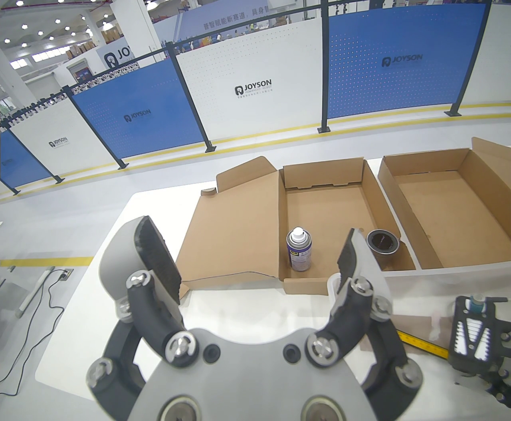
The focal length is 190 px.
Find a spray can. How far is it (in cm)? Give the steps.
Location: (298, 240)
Edge pixels: (288, 250), (310, 247)
Apparent span = √((310 − 288)² + (250 − 247)²) = 22 px
Physical span ≈ 3.9 cm
Distance from the camera = focal length × physical span / apparent span = 190 × 3.9 / 22 = 33.7 cm
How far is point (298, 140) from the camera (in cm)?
218.9
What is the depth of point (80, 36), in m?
2.161
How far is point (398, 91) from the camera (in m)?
1.927
